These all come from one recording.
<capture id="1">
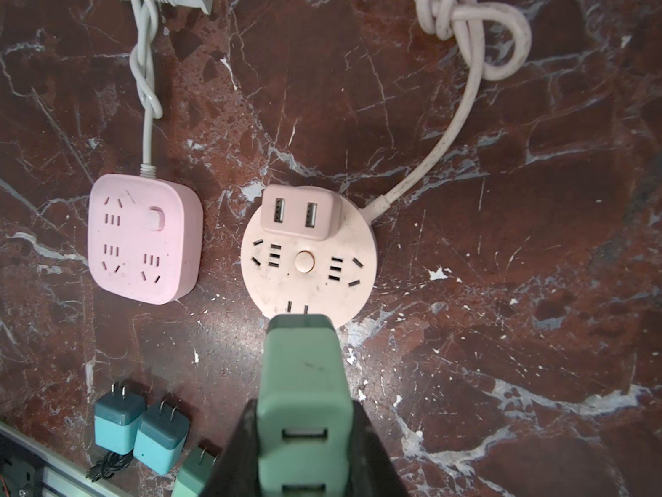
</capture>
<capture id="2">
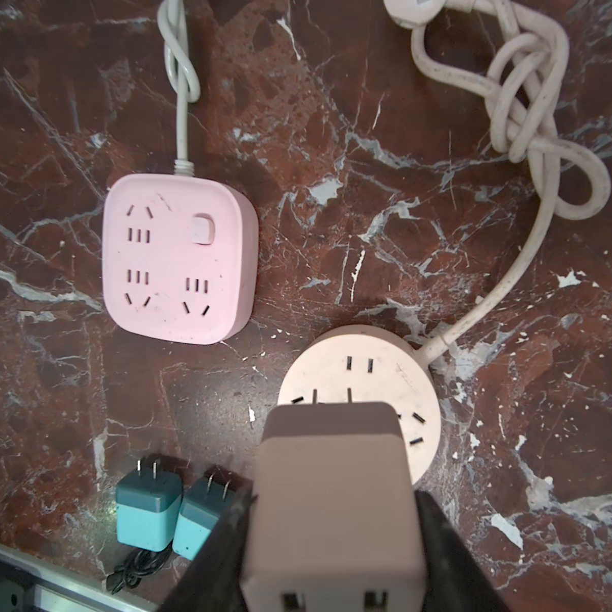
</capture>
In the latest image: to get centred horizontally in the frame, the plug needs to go right.
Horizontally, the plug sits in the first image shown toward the left.
